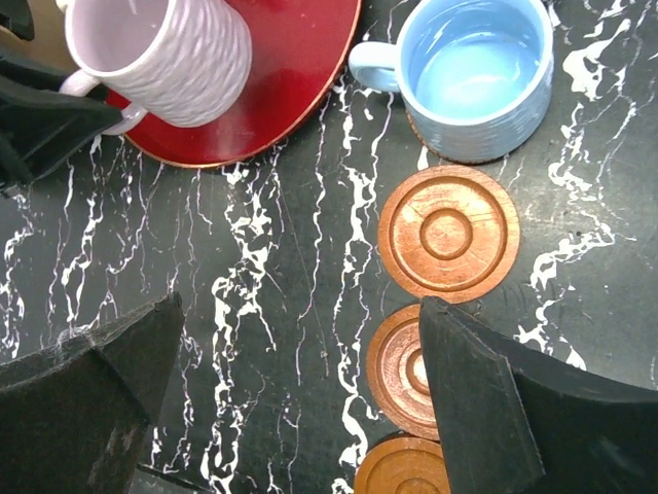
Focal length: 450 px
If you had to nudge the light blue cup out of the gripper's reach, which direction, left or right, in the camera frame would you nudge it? right
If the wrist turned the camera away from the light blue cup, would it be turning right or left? left
